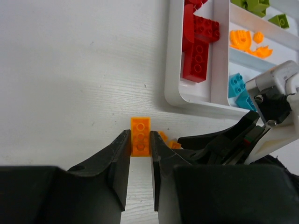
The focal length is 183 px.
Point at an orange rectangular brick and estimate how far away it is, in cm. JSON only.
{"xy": [140, 128], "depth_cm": 14.8}
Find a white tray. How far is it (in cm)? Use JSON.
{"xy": [173, 70], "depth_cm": 25.5}
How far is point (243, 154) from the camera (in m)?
0.156
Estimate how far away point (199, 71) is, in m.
0.281
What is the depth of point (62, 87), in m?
0.224
